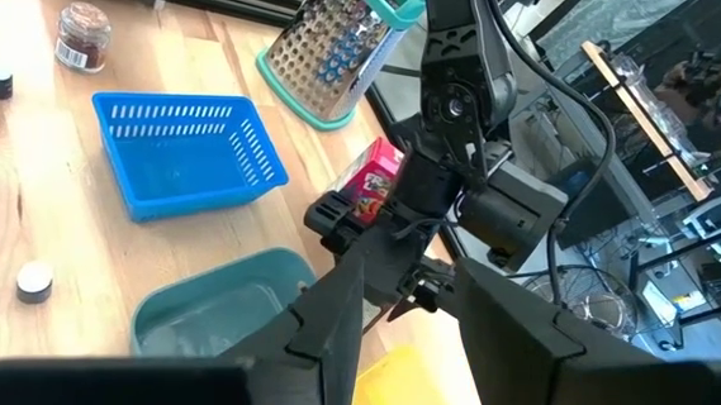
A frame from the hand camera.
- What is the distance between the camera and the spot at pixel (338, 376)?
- roughly 0.073 metres
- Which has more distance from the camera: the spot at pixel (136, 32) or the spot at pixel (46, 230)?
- the spot at pixel (136, 32)
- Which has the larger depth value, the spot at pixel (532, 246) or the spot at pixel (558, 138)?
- the spot at pixel (558, 138)
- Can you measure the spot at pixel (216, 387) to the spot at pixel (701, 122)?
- roughly 3.969 metres
